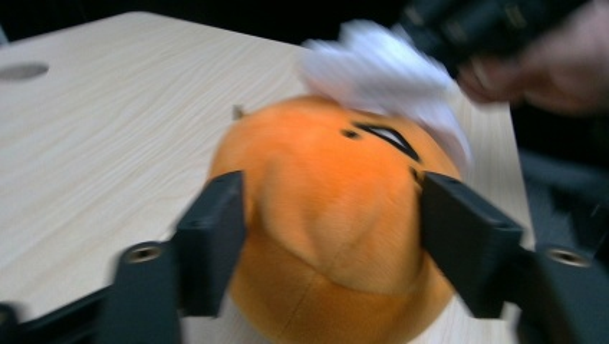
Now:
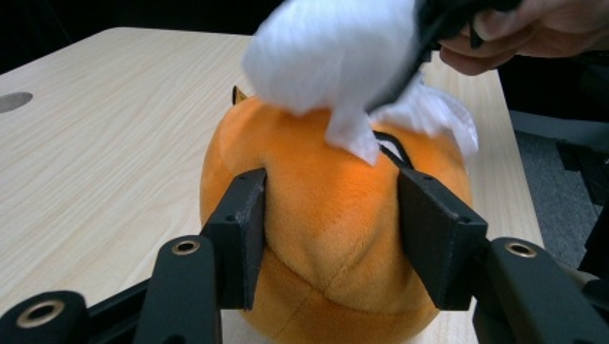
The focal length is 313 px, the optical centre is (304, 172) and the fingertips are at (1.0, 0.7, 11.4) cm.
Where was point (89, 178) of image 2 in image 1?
[99, 160]
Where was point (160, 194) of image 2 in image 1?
[170, 185]
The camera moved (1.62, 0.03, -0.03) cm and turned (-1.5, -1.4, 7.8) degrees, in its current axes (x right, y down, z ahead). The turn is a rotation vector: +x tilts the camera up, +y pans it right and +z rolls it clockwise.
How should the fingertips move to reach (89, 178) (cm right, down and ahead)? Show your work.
In image 1: (99, 160)
Lens distortion: small
Corrected for the turn = (99, 160) rotated by (1.5, 1.4, -7.8) degrees = (109, 179)
Shift in x = 109 - 89 = 20 px
Pixels from centre = 109 - 304 = -195 px
Depth = (focal length × move right - pixels from centre × move ahead) / shift = (313 × 1.62 - (-195) × (-0.03)) / 20 = (507.06 - 5.85) / 20 = 501.21 / 20 = 25.1 cm
Right of the camera ≈ -17.4 cm
Down from the camera ≈ 0.5 cm
Offset = (right, down, depth) - fingertips = (-17.4, 0.5, 25.1) - (1.0, 0.7, 11.4) = (-18.4, -0.2, 13.7) cm
Would the fingertips close on that exact spot? no
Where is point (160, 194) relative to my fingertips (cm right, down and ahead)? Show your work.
In image 1: (170, 185)
Lens distortion: small
Corrected for the turn = (170, 185) rotated by (1.5, 1.4, -7.8) degrees = (182, 194)
Shift in x = 182 - 160 = 22 px
Pixels from centre = 182 - 304 = -122 px
Depth = (focal length × move right - pixels from centre × move ahead) / shift = (313 × 1.62 - (-122) × (-0.03)) / 22 = (507.06 - 3.66) / 22 = 503.4 / 22 = 22.9 cm
Right of the camera = (x - centre x) × depth / focal length = (160 - 304) × 22.9 / 313 = -10.5 cm
Down from the camera = (y - centre y) × depth / focal length = (194 - 172) × 22.9 / 313 = 1.6 cm
Offset = (right, down, depth) - fingertips = (-10.5, 1.6, 22.9) - (1.0, 0.7, 11.4) = (-11.5, 0.9, 11.5) cm
Would the fingertips close on that exact spot? no
